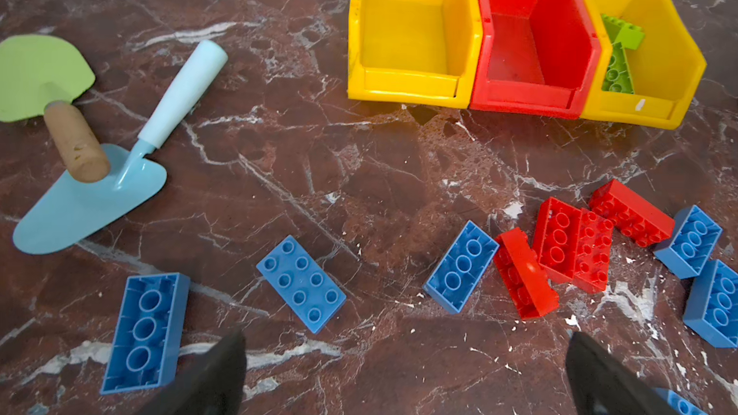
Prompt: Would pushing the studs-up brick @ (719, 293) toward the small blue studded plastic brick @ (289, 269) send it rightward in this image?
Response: no

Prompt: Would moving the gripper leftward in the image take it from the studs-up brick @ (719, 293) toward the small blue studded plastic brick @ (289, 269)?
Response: yes

